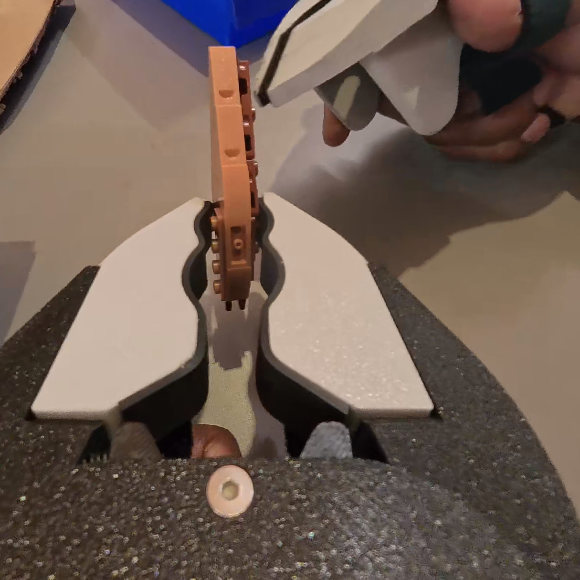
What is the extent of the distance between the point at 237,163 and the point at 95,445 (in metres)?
0.079

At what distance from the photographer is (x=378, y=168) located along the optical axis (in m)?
0.222

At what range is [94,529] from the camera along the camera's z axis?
0.049 metres

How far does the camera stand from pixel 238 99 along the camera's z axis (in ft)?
0.353

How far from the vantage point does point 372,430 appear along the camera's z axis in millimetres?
67

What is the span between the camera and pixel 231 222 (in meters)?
0.112

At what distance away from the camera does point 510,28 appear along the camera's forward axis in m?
0.120

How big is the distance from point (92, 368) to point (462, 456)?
0.202 feet

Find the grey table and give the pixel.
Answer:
[469, 342]

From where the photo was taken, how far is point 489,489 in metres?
0.063

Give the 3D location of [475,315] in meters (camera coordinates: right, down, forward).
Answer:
(0.079, 0.008, 0.188)

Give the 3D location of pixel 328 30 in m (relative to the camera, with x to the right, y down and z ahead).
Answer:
(0.011, -0.079, 0.109)

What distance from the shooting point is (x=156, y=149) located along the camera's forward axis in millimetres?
217

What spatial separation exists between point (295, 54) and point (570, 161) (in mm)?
195
